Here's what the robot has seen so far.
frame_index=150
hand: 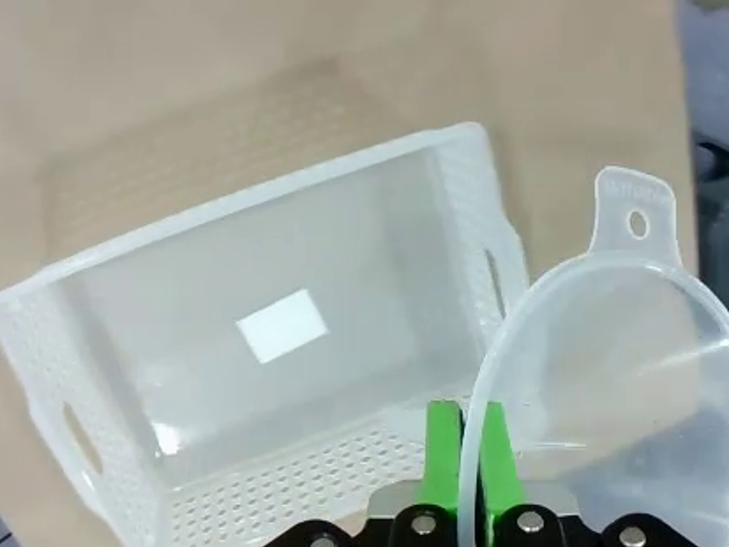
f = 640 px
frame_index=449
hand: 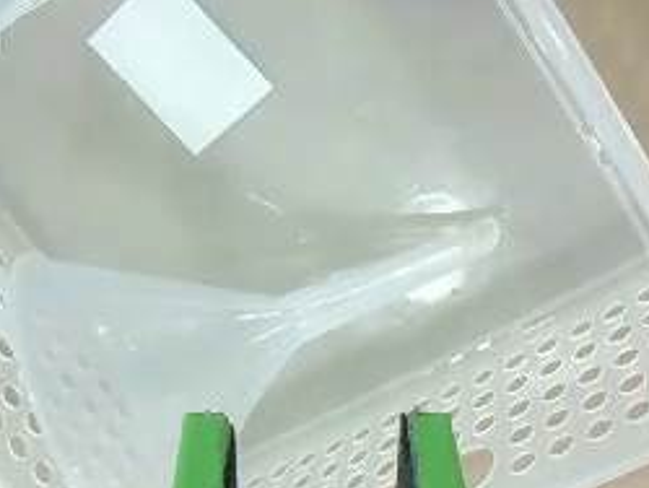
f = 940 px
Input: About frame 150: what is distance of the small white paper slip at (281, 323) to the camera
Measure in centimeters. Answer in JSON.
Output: {"value_cm": 41.1}
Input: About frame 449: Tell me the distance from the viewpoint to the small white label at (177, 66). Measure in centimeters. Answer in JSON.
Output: {"value_cm": 29.0}
